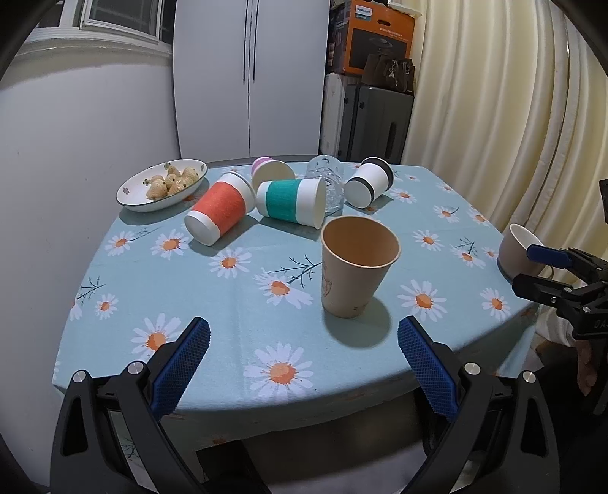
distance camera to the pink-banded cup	36.1 cm
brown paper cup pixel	355,266
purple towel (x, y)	not visible
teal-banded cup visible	YES
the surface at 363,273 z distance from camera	18.1 cm
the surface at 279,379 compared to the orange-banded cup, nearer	the surface at 279,379
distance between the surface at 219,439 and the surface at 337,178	39.7 cm
